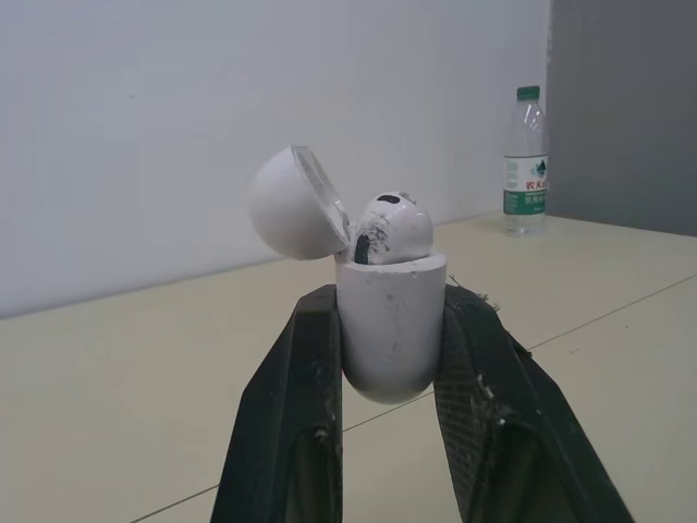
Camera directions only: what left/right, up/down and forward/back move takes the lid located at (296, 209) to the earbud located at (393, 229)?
right 17 mm, down 3 mm, forward 3 mm
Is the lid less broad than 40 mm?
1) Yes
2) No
1
